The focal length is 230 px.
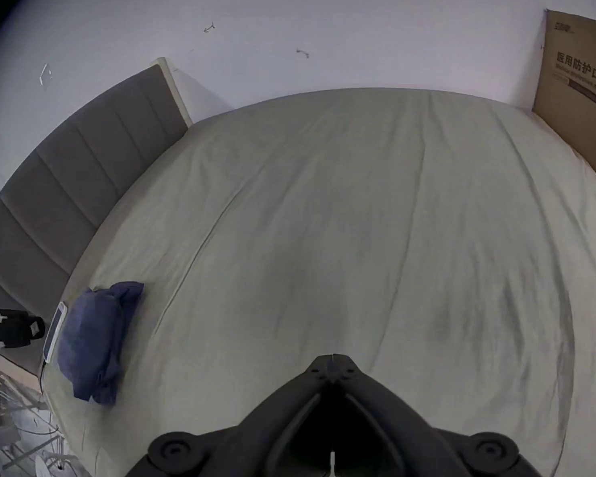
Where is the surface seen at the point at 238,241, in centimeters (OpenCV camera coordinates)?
(-8.2, 0.3, 31.0)

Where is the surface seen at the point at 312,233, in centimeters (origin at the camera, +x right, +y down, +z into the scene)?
(1.8, -0.6, 28.5)

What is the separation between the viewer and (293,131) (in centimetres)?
51.8

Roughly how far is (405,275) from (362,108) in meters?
0.521

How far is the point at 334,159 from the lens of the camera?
39.0 cm

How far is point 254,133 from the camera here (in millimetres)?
575

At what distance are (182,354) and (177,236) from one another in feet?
0.675

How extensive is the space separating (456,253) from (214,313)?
286 millimetres

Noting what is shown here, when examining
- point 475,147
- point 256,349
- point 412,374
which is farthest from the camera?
point 475,147

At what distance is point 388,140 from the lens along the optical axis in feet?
1.316

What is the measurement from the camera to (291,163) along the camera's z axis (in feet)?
1.352

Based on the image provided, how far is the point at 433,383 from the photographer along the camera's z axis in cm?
14.2

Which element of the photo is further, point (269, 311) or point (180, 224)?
point (180, 224)

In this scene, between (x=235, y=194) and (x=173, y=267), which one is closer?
(x=173, y=267)

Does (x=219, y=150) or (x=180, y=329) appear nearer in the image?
(x=180, y=329)

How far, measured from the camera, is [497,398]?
0.110m

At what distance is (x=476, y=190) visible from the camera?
268 millimetres

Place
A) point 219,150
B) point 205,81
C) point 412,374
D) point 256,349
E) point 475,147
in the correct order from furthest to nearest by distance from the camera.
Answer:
point 205,81
point 219,150
point 475,147
point 256,349
point 412,374

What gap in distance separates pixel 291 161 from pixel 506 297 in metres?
0.396

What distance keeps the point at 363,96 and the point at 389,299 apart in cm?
68.7

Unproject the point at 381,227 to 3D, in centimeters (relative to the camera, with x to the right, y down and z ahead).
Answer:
(10.0, -1.4, 26.5)

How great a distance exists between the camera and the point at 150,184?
58.2 centimetres

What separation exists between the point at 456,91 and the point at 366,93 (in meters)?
0.364
